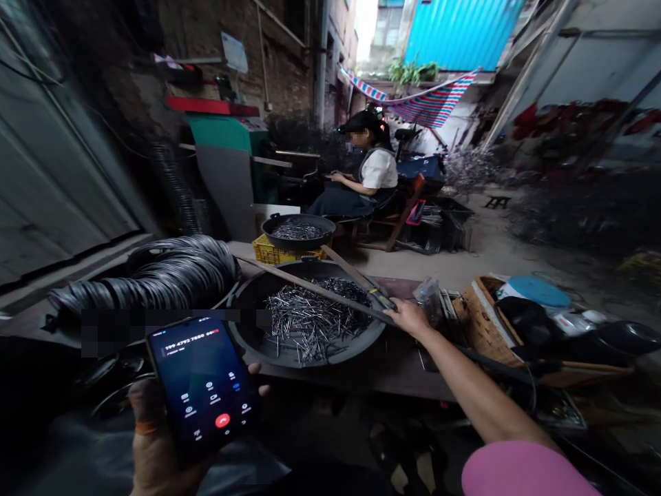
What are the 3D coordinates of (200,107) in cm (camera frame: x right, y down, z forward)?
(-65.2, -93.2, 114.5)

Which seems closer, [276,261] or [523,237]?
[276,261]

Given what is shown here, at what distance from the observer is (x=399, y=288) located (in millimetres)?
725

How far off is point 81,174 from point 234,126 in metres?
0.821

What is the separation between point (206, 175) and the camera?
56.83 inches

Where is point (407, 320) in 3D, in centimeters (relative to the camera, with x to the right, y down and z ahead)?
(15.7, 19.7, 43.6)

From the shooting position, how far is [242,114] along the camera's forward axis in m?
1.229

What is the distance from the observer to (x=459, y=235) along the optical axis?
6.000ft

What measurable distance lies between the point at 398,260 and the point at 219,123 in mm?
1594

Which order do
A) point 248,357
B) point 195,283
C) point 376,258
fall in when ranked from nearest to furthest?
point 248,357
point 195,283
point 376,258

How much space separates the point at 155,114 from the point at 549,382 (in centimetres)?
258.6

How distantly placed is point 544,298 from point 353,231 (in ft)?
4.120

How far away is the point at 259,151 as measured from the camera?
1.373 m

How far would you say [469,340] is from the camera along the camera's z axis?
0.565 meters

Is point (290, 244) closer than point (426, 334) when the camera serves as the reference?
No

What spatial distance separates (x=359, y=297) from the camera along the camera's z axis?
64.0cm

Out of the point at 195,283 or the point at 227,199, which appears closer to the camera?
the point at 195,283

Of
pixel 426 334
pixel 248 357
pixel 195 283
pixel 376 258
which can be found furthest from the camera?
pixel 376 258

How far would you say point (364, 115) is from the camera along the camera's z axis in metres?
1.212

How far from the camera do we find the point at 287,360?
1.628 ft

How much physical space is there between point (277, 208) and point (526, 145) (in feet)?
16.401

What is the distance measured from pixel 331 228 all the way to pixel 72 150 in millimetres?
1300

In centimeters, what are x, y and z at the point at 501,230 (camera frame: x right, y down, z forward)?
(180.3, -24.0, 224.2)
